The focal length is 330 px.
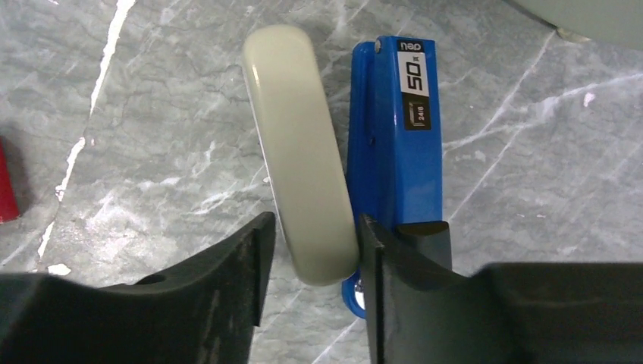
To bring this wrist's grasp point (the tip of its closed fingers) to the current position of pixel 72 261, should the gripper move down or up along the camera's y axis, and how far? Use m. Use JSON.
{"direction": "down", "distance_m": 0.020}

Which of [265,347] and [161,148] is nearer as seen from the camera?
[161,148]

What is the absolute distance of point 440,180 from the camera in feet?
0.466

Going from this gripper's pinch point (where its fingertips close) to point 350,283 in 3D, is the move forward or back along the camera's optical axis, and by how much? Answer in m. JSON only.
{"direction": "forward", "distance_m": 0.035}

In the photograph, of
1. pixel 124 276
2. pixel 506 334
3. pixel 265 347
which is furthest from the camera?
pixel 265 347

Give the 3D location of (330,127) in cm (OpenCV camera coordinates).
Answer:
(0.1, -2.1, 12.8)

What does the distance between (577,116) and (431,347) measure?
0.733ft

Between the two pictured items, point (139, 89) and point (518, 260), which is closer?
point (139, 89)

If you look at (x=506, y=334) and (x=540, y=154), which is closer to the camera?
(x=506, y=334)

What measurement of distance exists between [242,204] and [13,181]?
9.8 cm

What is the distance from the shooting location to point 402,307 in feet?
0.221

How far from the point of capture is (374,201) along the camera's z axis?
0.163 metres

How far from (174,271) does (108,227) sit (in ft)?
0.313

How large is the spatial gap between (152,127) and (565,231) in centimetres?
26.6

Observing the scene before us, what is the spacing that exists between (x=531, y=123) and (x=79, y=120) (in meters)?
0.246

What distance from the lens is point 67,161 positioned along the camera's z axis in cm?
14.6

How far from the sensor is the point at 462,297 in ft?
0.148

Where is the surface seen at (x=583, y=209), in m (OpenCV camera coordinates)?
(0.180, 0.020, 0.228)

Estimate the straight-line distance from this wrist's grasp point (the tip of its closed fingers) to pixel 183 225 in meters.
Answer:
0.068

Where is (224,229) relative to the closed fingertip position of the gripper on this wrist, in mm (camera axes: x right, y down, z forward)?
(-47, 6, 20)

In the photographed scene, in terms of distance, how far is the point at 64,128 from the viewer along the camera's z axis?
0.144 m

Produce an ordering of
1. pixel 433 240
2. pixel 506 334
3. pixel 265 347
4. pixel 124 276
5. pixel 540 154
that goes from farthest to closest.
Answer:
pixel 540 154, pixel 265 347, pixel 124 276, pixel 433 240, pixel 506 334

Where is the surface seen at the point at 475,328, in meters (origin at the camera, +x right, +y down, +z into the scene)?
(0.019, 0.019, 0.043)

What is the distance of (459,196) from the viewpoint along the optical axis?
20.1 centimetres

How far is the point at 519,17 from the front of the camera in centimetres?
18.9

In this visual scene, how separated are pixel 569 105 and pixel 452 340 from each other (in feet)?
0.728

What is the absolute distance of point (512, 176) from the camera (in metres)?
0.208
